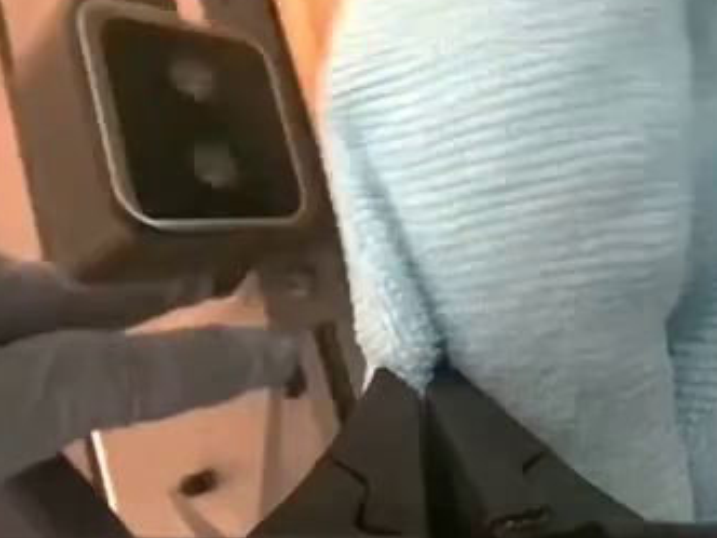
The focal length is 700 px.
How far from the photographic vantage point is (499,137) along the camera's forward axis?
8.2 cm

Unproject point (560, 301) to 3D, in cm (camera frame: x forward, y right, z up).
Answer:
(8.3, 2.4, -0.4)

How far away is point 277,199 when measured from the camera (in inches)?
5.13

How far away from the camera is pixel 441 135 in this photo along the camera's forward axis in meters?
0.09

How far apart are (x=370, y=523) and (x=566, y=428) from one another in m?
0.04

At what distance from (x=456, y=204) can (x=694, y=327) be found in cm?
3.6

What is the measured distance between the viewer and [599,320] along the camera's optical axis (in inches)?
3.27

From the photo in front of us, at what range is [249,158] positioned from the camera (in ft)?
0.42

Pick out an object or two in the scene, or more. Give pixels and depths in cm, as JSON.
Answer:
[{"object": "towel", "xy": [402, 340], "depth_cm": 9.3}]

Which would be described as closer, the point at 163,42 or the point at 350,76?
the point at 350,76

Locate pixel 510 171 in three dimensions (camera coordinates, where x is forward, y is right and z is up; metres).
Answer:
(0.083, 0.018, 0.011)

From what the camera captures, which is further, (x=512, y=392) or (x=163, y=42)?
(x=163, y=42)

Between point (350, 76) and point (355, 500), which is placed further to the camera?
point (350, 76)

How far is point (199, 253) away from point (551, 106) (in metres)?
0.06

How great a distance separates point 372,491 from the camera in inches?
2.61

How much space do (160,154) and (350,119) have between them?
0.04m

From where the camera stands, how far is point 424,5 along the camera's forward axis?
84 mm

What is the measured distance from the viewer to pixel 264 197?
12.8cm
